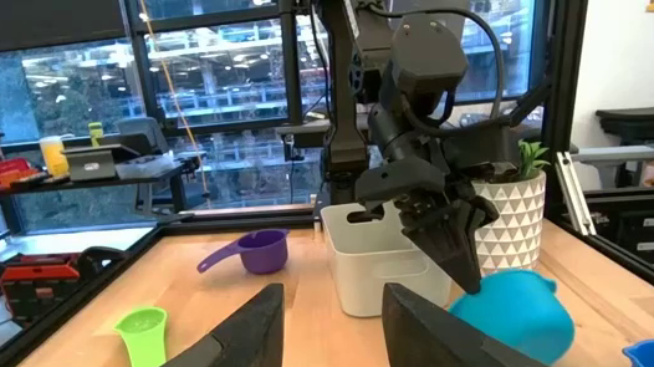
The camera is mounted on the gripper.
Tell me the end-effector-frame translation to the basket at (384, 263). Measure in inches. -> 3.3 in right; 5.0 in down; 11.6 in forward
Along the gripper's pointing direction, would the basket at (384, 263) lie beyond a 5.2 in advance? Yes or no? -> yes
